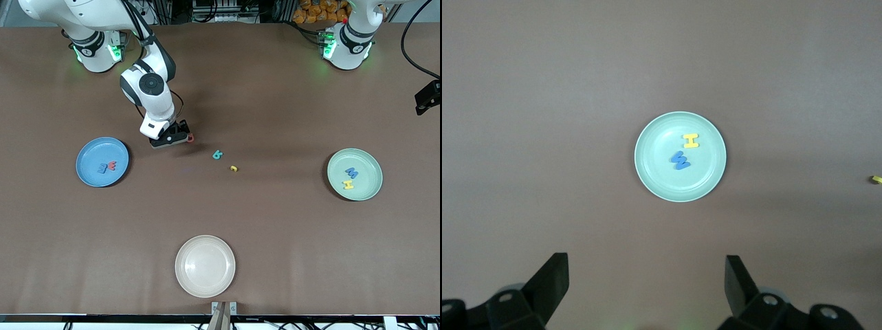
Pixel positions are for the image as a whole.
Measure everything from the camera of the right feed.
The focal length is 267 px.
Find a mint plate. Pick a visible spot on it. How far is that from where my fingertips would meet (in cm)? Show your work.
Where the fingertips would meet: pixel (647, 268), depth ≈ 16.4 cm
Mint plate: pixel (647, 165), depth ≈ 60.4 cm
Ahead = object depth − fingertip depth = 60.4 − 16.4 = 44.0 cm
Right of the fingertips ≈ -2.6 cm
Down from the fingertips ≈ -7.0 cm
Distance = √(ahead² + right² + down²) = √(44.0² + (-2.6)² + (-7.0)²) = 44.6 cm
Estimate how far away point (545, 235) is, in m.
0.667
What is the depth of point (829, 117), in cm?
56.6
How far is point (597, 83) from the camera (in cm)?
59.3
